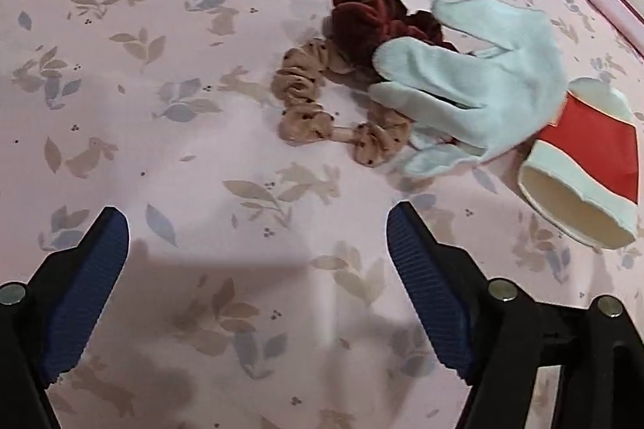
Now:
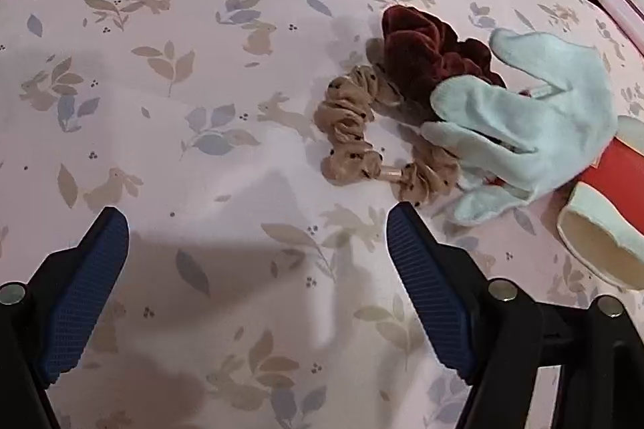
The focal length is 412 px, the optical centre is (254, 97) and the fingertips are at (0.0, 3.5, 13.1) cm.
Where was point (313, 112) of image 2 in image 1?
[270, 82]
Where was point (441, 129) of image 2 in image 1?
[386, 89]
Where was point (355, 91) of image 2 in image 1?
[305, 59]
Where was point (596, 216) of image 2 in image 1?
[557, 172]
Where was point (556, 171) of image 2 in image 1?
[507, 127]
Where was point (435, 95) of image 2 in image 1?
[376, 57]
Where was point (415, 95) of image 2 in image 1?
[363, 61]
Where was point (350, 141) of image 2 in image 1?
[301, 103]
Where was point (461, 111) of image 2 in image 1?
[404, 70]
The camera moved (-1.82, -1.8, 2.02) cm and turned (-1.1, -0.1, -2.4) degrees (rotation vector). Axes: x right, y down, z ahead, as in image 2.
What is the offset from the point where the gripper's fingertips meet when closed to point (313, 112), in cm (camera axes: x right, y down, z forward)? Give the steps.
In image 1: (270, 82)
Lens distortion: small
With the camera's turn undone = (270, 82) rotated by (1.1, 0.1, 2.4) degrees = (272, 75)
Parallax in x = 272 - 313 = -41 px
Pixels from centre = 272 - 254 = 18 px
Depth = (focal length * move right - pixels from centre * move ahead) / parallax = (412 * (-1.82) - 18 * 2.02) / (-41) = (-749.84 - 36.36) / (-41) = -786.2 / (-41) = 19.2 cm
Right of the camera = (x - centre x) * depth / focal length = (313 - 254) * 19.2 / 412 = 2.7 cm
Down from the camera = (y - centre y) * depth / focal length = (112 - 97) * 19.2 / 412 = 0.7 cm
Offset = (right, down, depth) - fingertips = (2.7, 0.7, 19.2) - (0.0, 3.5, 13.1) = (2.7, -2.8, 6.1) cm
Between the fingers? no
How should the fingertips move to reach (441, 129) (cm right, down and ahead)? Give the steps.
In image 1: (386, 89)
Lens distortion: too large to triangulate
Depth: about 16.0 cm
Right of the camera: about 7.8 cm
Down from the camera: about 1.4 cm
Offset = (right, down, depth) - fingertips = (7.8, 1.4, 16.0) - (0.0, 3.5, 13.1) = (7.8, -2.1, 2.9) cm
Between the fingers? no
